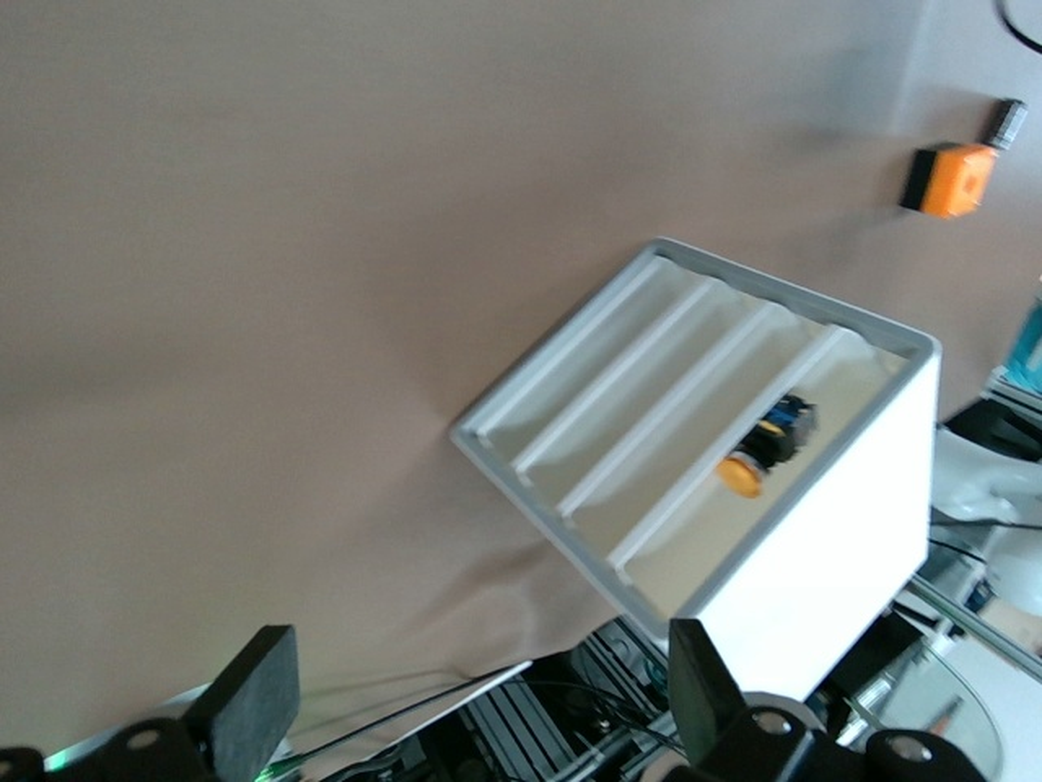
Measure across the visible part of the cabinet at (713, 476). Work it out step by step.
Physical span ≈ 28.4 cm
Edges: (600, 590), (875, 315)
Span in the image = √((875 − 600)² + (590 − 315)²) = 389 px
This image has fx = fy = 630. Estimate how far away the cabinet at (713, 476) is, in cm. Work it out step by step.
Depth = focal length × physical span / span in the image = 630 × 28.4 / 389 = 46.0 cm
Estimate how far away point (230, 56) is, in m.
0.366
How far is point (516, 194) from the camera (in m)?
0.516
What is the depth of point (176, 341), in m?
0.423
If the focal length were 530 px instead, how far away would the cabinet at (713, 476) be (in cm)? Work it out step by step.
Depth = focal length × physical span / span in the image = 530 × 28.4 / 389 = 38.7 cm
